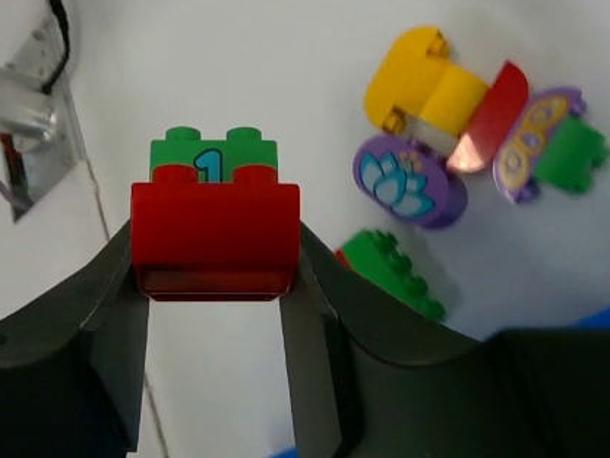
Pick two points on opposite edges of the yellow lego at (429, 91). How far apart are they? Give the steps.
Real span: about 5.6 cm
Opposite edges: (383, 62), (470, 117)
Apparent span = sqrt((470 - 383)^2 + (117 - 62)^2) = 103 px
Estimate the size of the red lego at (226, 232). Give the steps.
Real span: about 3.2 cm
Opposite edges: (130, 232), (299, 232)
Apparent span = 299 - 130 = 169 px
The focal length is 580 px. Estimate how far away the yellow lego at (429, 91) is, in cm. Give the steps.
Depth = focal length * real span / apparent span = 580 * 5.6 / 103 = 31.5 cm
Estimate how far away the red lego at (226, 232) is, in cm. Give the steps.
Depth = focal length * real span / apparent span = 580 * 3.2 / 169 = 11.0 cm
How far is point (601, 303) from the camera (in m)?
0.280
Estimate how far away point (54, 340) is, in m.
0.075
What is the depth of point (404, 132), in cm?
33.9
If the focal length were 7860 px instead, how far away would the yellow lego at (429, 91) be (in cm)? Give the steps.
Depth = focal length * real span / apparent span = 7860 * 5.6 / 103 = 427.3 cm
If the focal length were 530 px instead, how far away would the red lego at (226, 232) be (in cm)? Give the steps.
Depth = focal length * real span / apparent span = 530 * 3.2 / 169 = 10.0 cm
